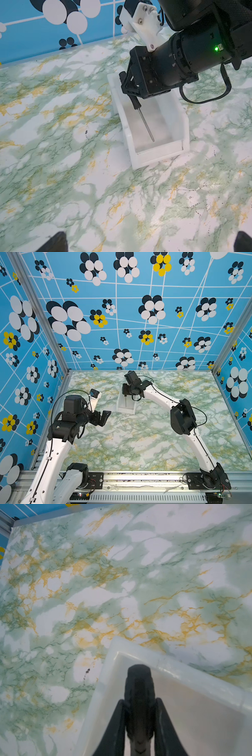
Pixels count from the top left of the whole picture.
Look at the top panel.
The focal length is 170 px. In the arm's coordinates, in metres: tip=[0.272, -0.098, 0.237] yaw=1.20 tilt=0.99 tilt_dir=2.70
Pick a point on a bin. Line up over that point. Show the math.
Bin: pixel (159, 155)
Going straight down, the gripper lands at: (132, 247)
Gap right in the picture ≈ 0.046 m
Gap up in the picture ≈ 0.146 m
Picture right, in the arm's axes = (cos(yaw), sin(yaw)) = (cos(1.20), sin(1.20)) = (0.362, 0.932)
Picture up, in the arm's axes = (-sin(yaw), cos(yaw)) = (-0.932, 0.362)
Move = gap right × picture right + gap up × picture up = 0.046 × (0.362, 0.932) + 0.146 × (-0.932, 0.362) = (-0.119, 0.096) m
Target = tip + move = (0.272, -0.098) + (-0.119, 0.096) = (0.153, -0.002) m
Distance to move = √((-0.119)² + 0.096²) = 0.153 m
Lined up already (within 0.02 m)? 0.153 ≥ 0.02, so no
